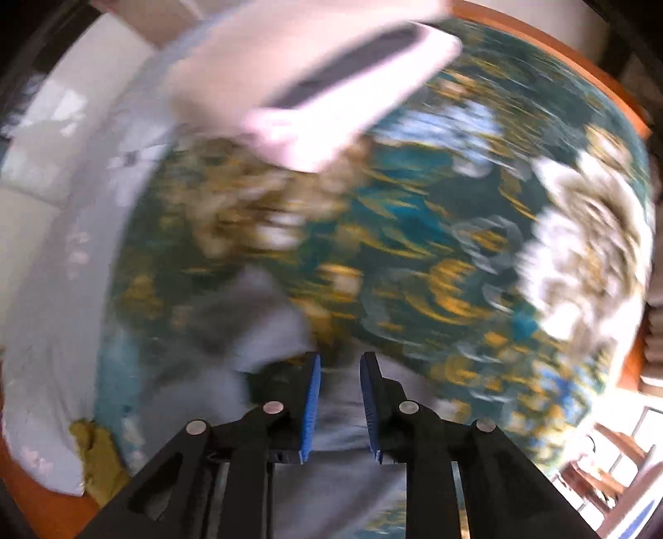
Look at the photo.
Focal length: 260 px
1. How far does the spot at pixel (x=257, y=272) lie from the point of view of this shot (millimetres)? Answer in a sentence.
The spot at pixel (x=257, y=272) has a depth from the camera of 259 mm.
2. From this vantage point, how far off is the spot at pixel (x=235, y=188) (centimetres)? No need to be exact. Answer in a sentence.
The distance between the lens and the spot at pixel (x=235, y=188) is 29 cm.
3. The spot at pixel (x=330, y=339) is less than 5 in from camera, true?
No
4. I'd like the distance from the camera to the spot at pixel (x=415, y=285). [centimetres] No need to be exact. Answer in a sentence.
The spot at pixel (x=415, y=285) appears at a camera distance of 21 cm.
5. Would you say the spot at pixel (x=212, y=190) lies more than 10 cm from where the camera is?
Yes
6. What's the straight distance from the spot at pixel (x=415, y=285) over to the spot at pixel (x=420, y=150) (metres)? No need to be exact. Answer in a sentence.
The real-world distance between the spot at pixel (x=415, y=285) and the spot at pixel (x=420, y=150) is approximately 0.14 m.
